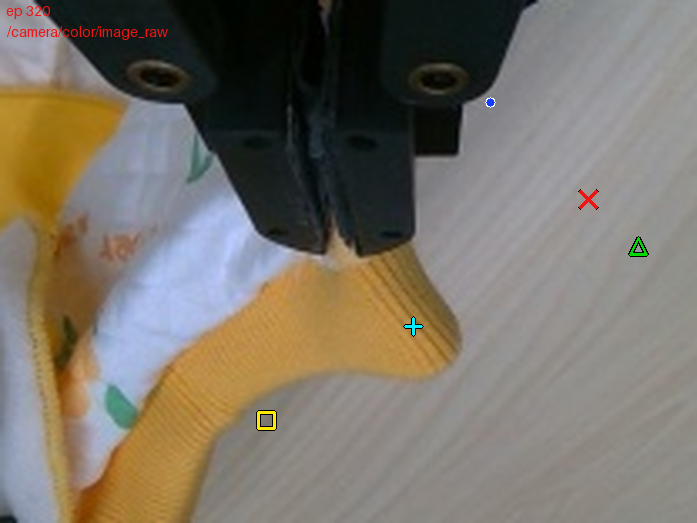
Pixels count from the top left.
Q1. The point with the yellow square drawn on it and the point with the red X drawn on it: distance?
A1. 16.7cm

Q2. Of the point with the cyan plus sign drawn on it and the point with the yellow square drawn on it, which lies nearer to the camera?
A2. the point with the cyan plus sign drawn on it

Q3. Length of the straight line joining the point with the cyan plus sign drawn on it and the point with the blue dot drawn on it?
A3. 13.4cm

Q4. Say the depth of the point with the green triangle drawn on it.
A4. 25.6cm

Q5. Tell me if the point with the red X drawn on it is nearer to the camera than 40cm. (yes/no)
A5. yes

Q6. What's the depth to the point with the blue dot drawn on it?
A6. 22.7cm

